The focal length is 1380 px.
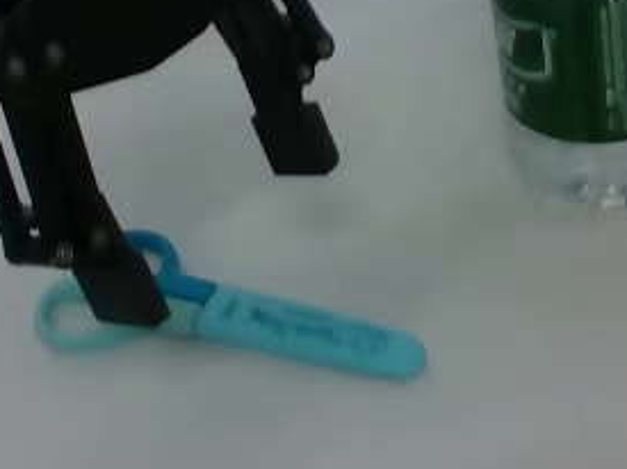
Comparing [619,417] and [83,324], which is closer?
[619,417]

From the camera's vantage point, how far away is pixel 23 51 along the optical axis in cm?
29.7

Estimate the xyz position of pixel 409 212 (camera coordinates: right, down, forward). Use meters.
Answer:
(0.029, -0.007, 0.428)

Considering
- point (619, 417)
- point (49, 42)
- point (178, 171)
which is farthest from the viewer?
point (178, 171)

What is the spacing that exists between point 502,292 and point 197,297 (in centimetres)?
8.8

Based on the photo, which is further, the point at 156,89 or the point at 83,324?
the point at 156,89

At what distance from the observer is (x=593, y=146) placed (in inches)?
15.46

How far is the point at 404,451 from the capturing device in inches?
14.10

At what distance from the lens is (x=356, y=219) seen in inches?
16.96

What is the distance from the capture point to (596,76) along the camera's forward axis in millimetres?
376

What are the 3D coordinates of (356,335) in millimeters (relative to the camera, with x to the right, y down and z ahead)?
(12, 28, 383)

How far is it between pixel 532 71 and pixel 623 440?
10.4 cm

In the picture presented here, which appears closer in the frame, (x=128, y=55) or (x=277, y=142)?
(x=128, y=55)

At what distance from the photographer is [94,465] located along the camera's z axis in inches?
14.74

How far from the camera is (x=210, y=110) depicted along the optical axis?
49.0cm

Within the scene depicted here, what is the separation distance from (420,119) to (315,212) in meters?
0.05

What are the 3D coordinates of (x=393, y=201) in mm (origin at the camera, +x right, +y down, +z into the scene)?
(25, -10, 433)

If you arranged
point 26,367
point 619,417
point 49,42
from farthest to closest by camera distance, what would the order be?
point 26,367 → point 619,417 → point 49,42

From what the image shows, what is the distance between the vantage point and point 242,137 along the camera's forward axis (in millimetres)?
474

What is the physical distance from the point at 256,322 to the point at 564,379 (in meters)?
0.09

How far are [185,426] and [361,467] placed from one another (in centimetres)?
5.2

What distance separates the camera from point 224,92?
0.50 m

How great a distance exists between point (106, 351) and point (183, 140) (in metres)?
0.10
